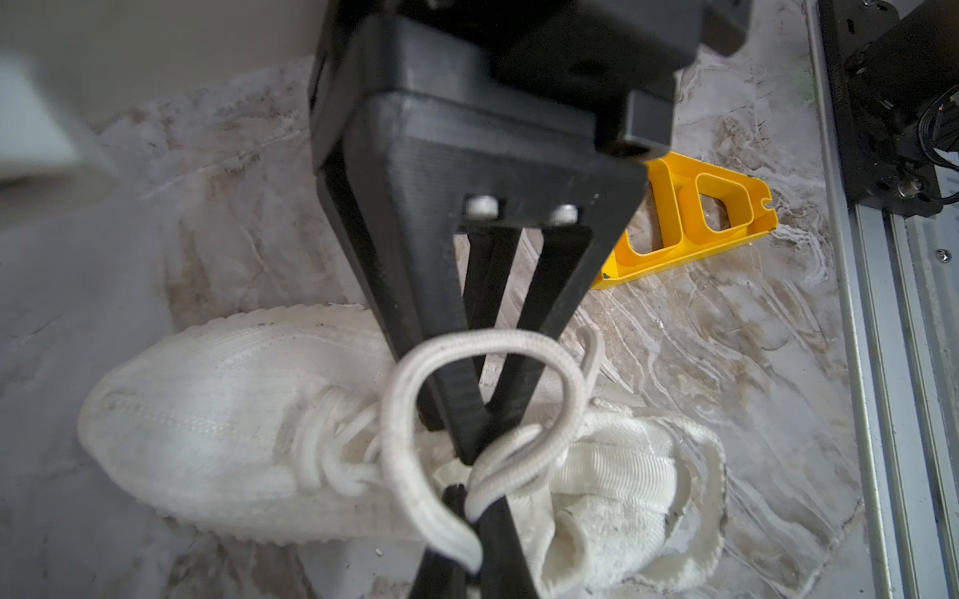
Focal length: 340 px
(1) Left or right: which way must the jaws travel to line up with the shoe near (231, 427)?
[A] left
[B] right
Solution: [A]
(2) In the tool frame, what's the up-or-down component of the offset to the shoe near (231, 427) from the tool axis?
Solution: 0.4 centimeters up
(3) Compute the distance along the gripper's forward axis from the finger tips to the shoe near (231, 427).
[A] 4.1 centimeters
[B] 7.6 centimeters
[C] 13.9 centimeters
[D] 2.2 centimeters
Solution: [D]
